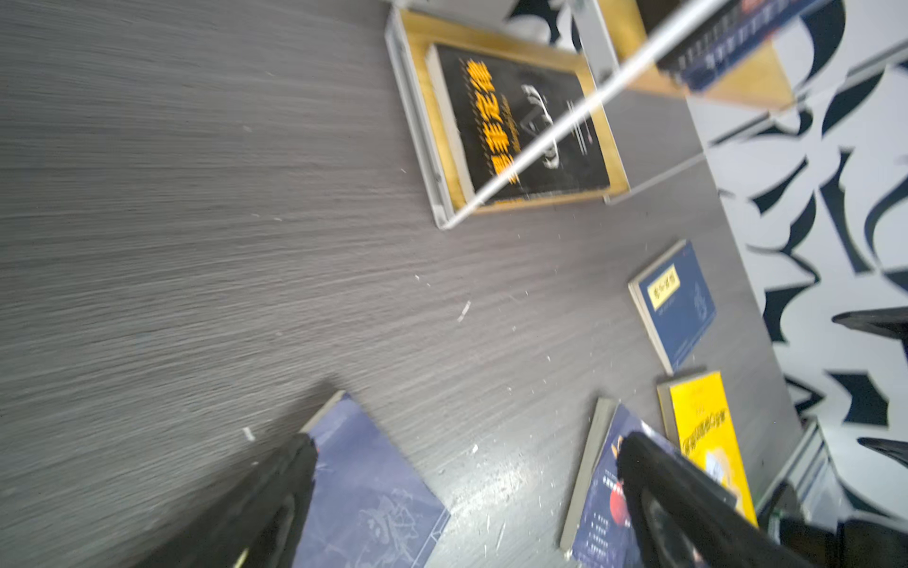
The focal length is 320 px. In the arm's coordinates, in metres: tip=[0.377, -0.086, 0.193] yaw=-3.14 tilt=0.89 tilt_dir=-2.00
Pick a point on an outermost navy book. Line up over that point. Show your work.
Outermost navy book: at (376, 519)
Going straight down, the gripper lands at: (360, 413)
Gap right in the image ≈ 0.017 m
Gap up in the image ≈ -0.066 m
Image right, in the arm's axes = (cos(yaw), sin(yaw)) = (cos(-3.14), sin(-3.14)) = (-1.000, -0.002)
Image up, in the arm's axes = (-sin(yaw), cos(yaw)) = (0.002, -1.000)
Move = gap right × image right + gap up × image up = 0.017 × (-1.000, -0.002) + (-0.066) × (0.002, -1.000) = (-0.017, 0.066) m
Target = tip + move = (0.377, -0.086) + (-0.017, 0.066) = (0.360, -0.020) m
Length of the move = √((-0.017)² + 0.066²) = 0.068 m
Lined up before the move (within 0.02 m)? 0.068 ≥ 0.02, so no
